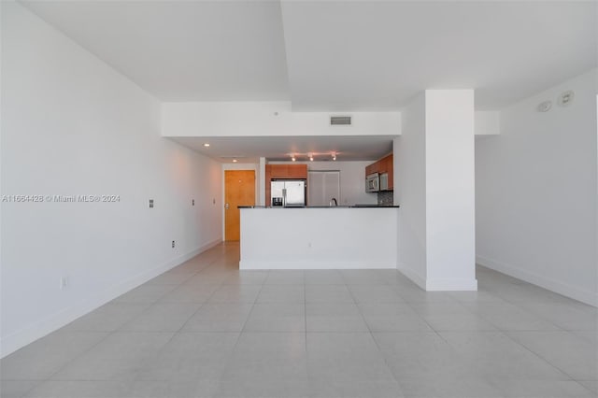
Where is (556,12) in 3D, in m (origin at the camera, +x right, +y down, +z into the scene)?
(1.97, -1.43, 2.02)

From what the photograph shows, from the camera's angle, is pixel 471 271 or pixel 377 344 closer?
pixel 377 344

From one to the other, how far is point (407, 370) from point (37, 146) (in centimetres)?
344

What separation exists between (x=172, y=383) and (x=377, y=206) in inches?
147

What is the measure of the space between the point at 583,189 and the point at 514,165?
3.38 ft

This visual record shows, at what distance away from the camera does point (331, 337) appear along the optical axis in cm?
223

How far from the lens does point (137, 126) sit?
368 centimetres

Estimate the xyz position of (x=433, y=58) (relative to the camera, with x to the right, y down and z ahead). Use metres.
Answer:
(1.35, -1.41, 2.65)

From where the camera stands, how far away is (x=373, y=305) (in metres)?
2.94

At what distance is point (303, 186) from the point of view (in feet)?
21.8

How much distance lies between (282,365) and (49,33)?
136 inches

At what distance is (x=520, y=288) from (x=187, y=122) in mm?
5428

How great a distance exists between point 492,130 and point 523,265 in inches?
84.4

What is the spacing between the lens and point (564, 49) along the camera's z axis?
2.54 metres

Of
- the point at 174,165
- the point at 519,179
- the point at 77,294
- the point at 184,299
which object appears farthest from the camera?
the point at 174,165

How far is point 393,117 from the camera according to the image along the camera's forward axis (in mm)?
4273

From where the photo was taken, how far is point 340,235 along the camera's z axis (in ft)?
15.2

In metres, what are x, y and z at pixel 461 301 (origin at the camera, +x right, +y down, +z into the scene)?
(1.88, 1.18, 3.05)

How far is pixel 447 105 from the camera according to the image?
11.2ft

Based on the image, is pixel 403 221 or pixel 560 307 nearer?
pixel 560 307

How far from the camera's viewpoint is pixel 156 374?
1.78m

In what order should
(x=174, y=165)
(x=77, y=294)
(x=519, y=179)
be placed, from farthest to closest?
1. (x=174, y=165)
2. (x=519, y=179)
3. (x=77, y=294)

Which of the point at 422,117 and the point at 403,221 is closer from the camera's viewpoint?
the point at 422,117
